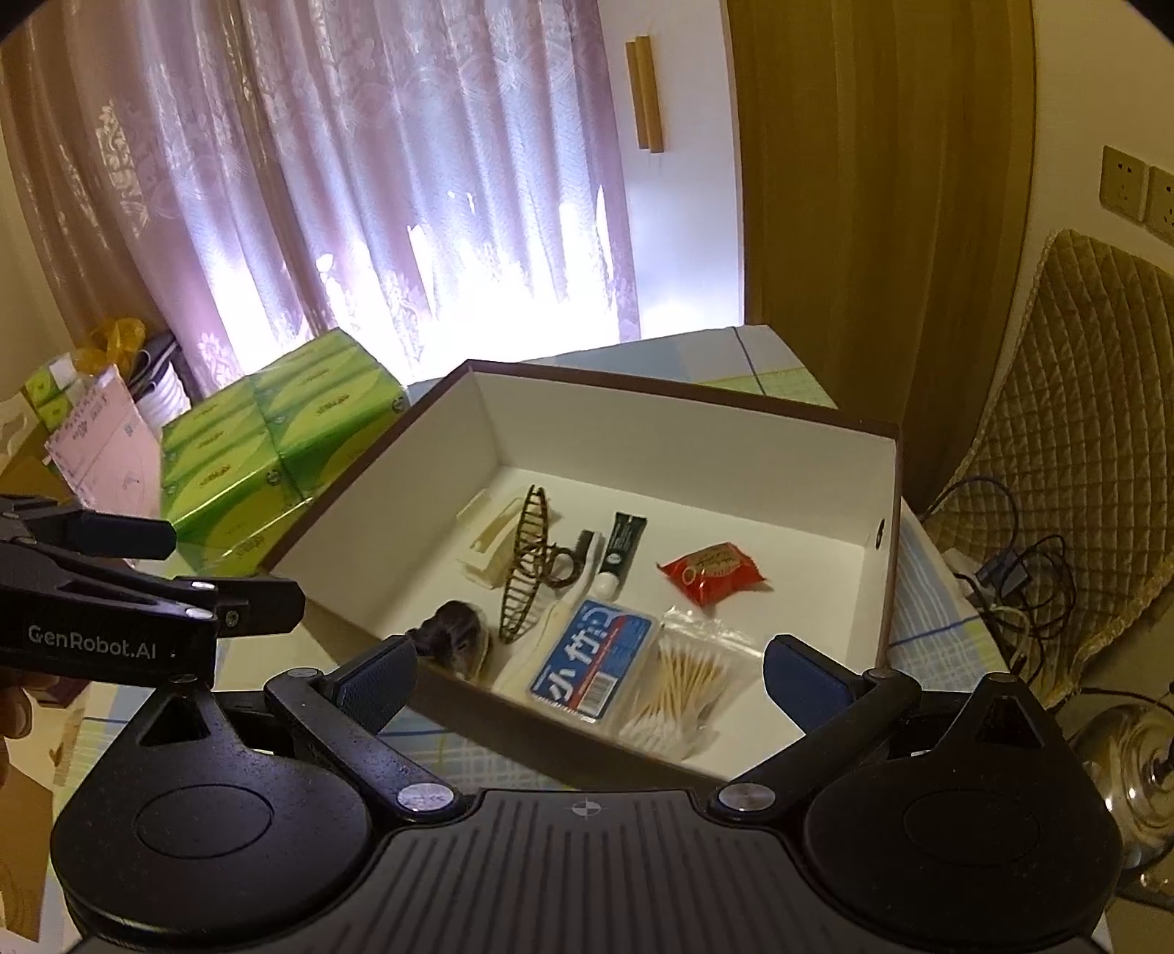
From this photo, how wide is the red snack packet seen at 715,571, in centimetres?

Best guess: 3.7 centimetres.

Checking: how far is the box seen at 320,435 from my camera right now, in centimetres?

The camera is 43.8 centimetres from the box seen at 320,435.

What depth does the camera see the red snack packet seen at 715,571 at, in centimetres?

It's 36.0 centimetres away.

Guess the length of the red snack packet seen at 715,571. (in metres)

Probably 0.055 metres.

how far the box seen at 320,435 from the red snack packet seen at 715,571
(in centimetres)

Best guess: 34.6 centimetres.

